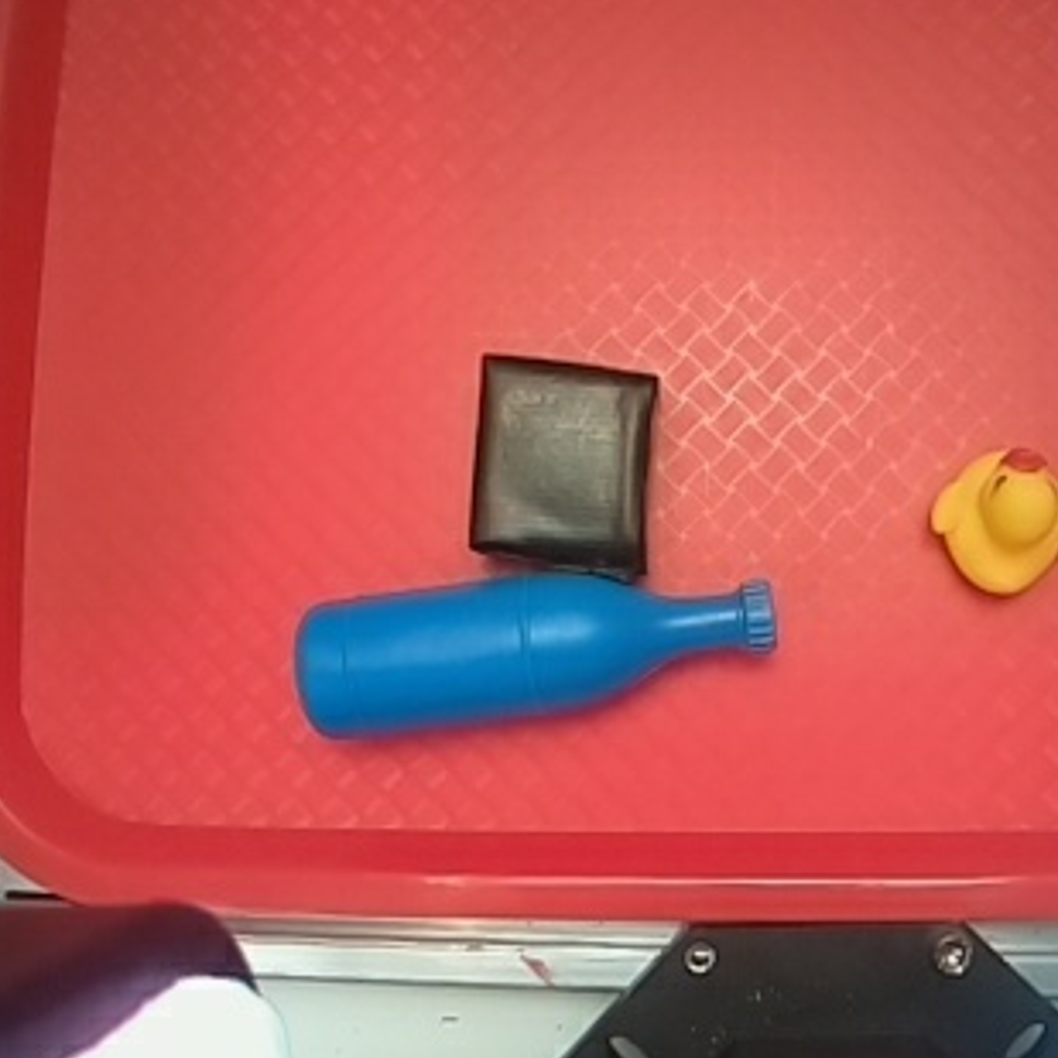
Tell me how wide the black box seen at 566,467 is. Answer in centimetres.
About 4.2 cm.

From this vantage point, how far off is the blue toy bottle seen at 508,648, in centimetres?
About 26.2 cm.

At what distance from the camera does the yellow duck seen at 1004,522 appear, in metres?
About 0.267 m.

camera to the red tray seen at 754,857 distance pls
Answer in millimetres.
About 272 mm.

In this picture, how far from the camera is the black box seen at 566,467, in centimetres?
About 27.3 cm.

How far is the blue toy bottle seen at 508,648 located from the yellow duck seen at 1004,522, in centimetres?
About 12.0 cm.

